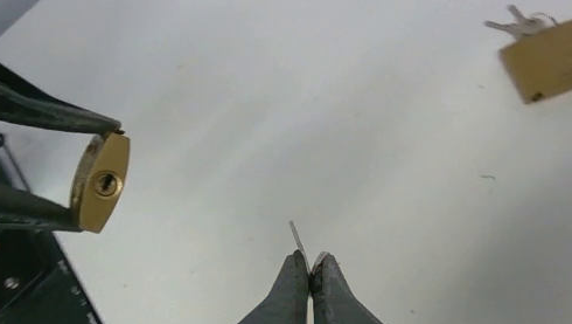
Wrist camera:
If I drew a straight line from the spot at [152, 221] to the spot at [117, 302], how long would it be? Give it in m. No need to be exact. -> My estimate is 0.08 m.
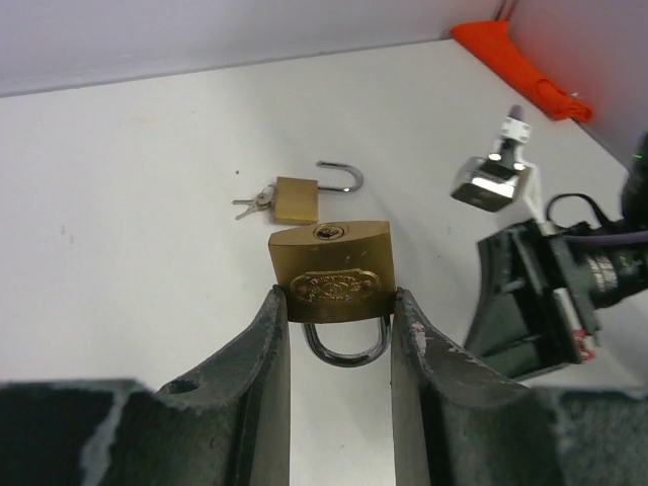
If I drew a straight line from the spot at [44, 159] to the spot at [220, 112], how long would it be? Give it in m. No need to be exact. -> My estimate is 0.22 m.
